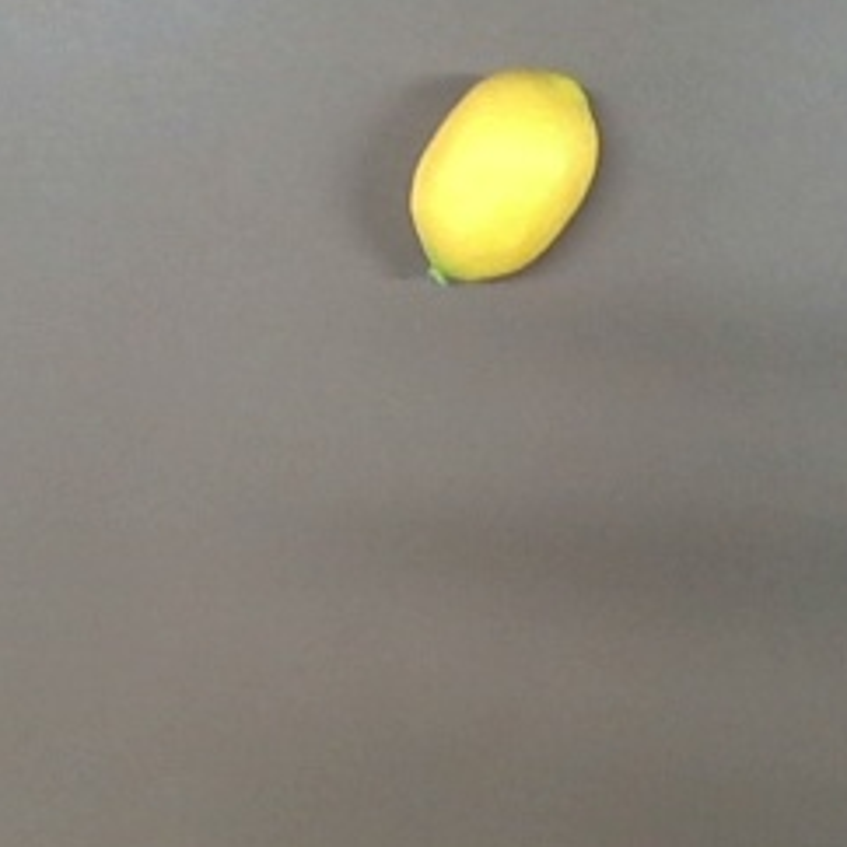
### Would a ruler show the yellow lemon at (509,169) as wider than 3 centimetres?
yes

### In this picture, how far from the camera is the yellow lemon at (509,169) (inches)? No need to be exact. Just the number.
20

